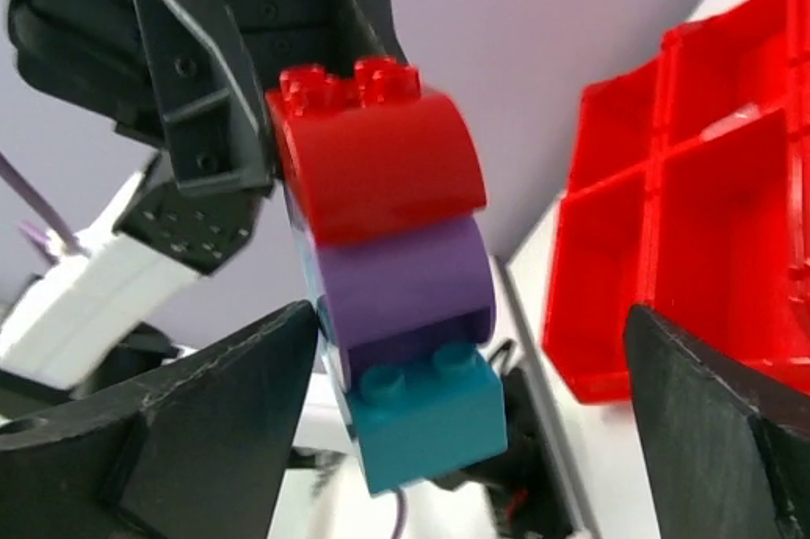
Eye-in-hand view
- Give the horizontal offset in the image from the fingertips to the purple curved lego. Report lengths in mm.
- 9 mm to the left.
